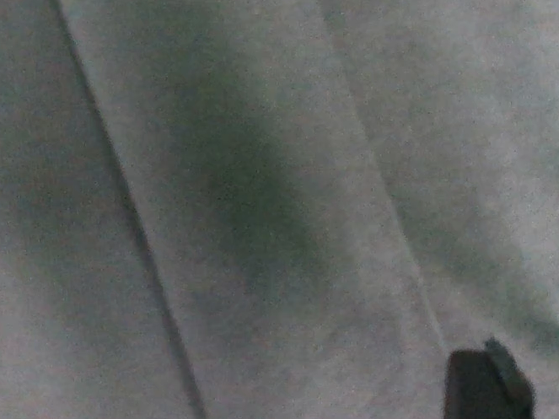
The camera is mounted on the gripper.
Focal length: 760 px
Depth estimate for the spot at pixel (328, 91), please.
15.2 cm
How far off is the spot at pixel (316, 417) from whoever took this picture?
15.8 cm
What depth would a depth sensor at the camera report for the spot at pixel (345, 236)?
15.5 cm
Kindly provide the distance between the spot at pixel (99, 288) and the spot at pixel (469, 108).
8.3 cm
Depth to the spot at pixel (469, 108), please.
15.5 cm
